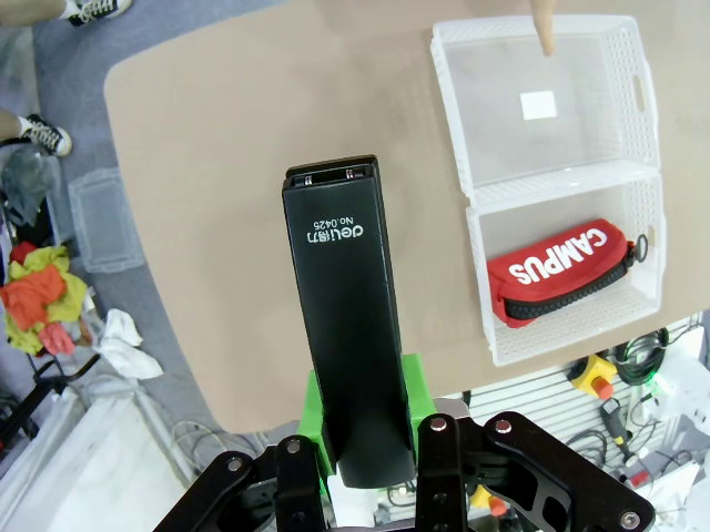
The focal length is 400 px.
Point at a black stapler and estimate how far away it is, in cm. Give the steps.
Position in the image: (343, 323)
Edges: (306, 330), (397, 318)
Span in pixels = √((397 - 306)² + (330 - 318)²) = 92 px
True span ≈ 2.7 cm
Depth = focal length × true span / span in pixels = 400 × 2.7 / 92 = 11.7 cm
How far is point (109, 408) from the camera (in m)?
1.504
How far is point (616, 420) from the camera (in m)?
0.773
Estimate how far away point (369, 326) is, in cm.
11.7
